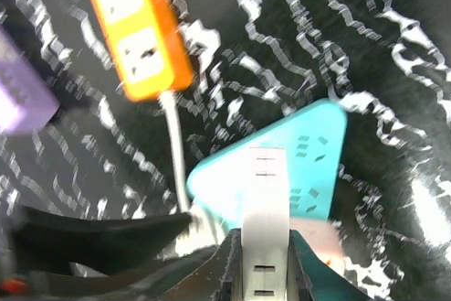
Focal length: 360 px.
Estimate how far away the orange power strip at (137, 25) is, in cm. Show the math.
True size ≈ 5.9 cm
Endpoints: (106, 37), (173, 12)
Size in pixels = √((173 - 106)² + (37 - 12)²) = 72 px
Distance from the camera = focal length × true size / size in pixels = 360 × 5.9 / 72 = 29.5 cm
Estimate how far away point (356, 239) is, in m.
0.32
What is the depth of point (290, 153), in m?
0.27
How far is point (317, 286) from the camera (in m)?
0.09
